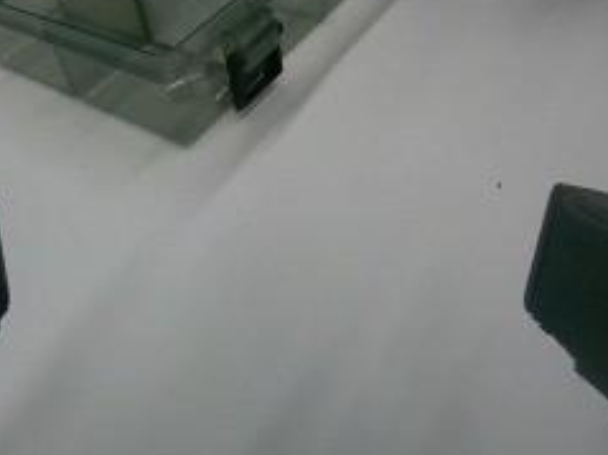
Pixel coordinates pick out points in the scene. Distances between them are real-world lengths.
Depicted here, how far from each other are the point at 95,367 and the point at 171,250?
1.74 inches

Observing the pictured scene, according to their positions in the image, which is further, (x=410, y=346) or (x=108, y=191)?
(x=108, y=191)

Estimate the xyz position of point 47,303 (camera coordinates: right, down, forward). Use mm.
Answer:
(-81, 24, 165)

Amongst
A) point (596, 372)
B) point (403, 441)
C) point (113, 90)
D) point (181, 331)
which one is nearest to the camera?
point (596, 372)

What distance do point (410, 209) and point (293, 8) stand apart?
10.1 cm

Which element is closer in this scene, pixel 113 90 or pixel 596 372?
pixel 596 372

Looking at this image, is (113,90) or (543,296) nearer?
(543,296)

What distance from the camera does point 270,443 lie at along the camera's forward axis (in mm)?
137

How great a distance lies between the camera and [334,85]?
22.4cm

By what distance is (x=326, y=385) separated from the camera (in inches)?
5.75

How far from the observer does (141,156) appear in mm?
205

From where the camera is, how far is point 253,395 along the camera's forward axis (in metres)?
0.145

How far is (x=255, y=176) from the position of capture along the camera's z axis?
195 mm

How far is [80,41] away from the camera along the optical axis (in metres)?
0.189

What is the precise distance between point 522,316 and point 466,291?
0.60 inches

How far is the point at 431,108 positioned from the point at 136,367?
0.457 ft

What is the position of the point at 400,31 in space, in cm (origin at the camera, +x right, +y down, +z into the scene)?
(4.0, -8.4, 24.4)

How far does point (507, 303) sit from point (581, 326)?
0.253ft

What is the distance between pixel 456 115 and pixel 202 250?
0.343 feet

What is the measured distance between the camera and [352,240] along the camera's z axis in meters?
0.175

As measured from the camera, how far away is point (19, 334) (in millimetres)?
158

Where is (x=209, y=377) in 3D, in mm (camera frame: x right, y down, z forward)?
(-26, 41, 148)

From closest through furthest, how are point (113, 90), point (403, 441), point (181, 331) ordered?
point (403, 441) < point (181, 331) < point (113, 90)
